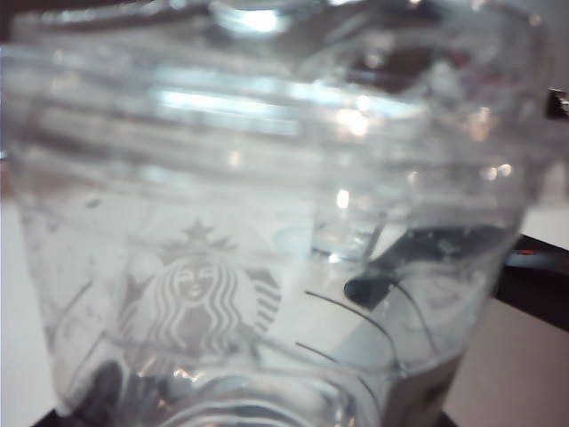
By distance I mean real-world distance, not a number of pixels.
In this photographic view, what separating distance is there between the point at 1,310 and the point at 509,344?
0.347m

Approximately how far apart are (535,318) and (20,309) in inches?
15.16

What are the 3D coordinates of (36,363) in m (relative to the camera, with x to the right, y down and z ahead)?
(-0.143, 0.083, 0.226)

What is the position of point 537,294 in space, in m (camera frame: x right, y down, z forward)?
(0.253, 0.082, 0.418)

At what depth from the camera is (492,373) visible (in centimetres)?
26.3

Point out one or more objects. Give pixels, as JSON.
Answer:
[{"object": "coffee cup", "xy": [268, 223]}]

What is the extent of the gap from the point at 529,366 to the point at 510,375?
0.079ft

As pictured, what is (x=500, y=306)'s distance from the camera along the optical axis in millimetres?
342

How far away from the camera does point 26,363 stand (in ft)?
0.737

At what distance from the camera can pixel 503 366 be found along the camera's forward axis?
271 mm

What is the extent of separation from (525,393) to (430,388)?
2.21 inches

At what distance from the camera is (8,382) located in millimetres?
212

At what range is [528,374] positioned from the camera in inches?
10.60

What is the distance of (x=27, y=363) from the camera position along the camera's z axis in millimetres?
225

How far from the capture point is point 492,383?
0.831 feet
